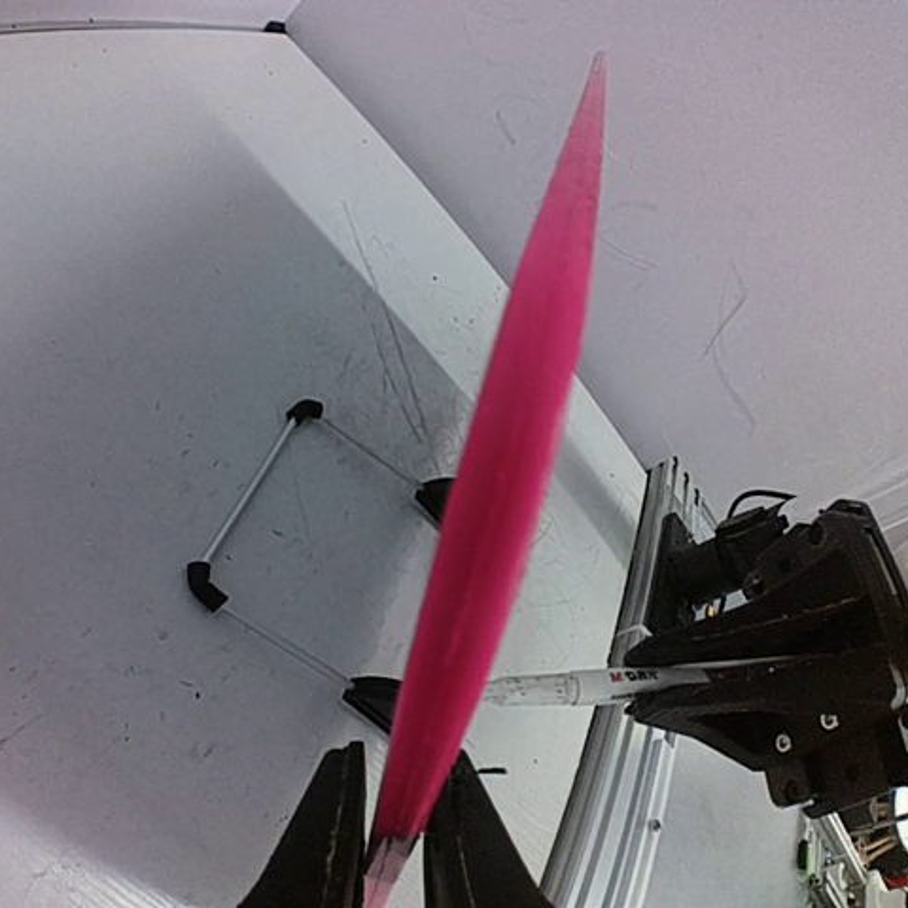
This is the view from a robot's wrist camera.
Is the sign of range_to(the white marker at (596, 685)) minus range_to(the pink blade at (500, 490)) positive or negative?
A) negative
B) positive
B)
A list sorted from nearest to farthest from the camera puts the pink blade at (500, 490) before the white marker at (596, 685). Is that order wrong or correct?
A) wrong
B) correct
B)
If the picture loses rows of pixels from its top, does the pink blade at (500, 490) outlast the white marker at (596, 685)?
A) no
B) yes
A)
